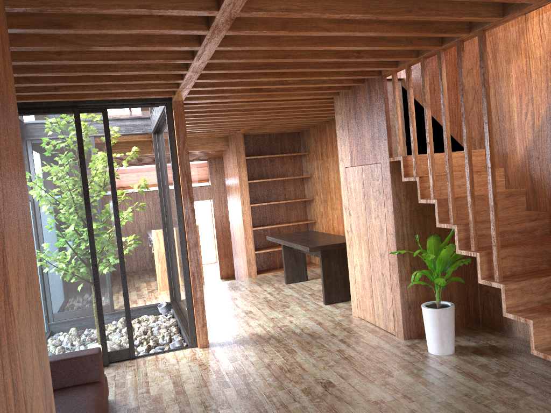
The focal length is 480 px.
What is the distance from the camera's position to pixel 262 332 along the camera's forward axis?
4.75m

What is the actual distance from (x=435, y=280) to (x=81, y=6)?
295 cm

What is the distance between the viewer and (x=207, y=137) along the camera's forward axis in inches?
300

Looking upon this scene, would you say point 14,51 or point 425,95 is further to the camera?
point 425,95

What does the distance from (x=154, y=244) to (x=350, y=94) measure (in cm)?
397

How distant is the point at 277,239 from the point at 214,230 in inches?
152

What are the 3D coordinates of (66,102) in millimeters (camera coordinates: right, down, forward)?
(-1832, -901, 4041)

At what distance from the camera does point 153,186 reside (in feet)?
31.4

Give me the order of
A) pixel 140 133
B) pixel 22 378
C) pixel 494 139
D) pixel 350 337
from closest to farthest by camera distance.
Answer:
pixel 22 378 < pixel 494 139 < pixel 350 337 < pixel 140 133

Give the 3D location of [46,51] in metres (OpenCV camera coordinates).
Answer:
(-1.37, -0.91, 2.75)

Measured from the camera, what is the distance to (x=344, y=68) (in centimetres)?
366

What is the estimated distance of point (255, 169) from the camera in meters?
8.01

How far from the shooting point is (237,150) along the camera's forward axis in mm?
7496

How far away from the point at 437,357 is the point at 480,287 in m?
1.01

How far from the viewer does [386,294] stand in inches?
172

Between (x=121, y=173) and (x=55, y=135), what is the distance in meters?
5.48

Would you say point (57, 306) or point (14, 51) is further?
point (57, 306)

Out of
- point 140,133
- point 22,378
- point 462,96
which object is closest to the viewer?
point 22,378

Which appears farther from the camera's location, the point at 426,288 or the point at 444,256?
the point at 426,288

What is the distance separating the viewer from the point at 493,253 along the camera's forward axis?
3076mm

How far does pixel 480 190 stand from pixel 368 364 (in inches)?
65.6

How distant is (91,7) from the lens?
2052mm

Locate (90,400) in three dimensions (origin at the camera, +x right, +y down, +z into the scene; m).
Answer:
(-1.12, 1.12, 2.78)
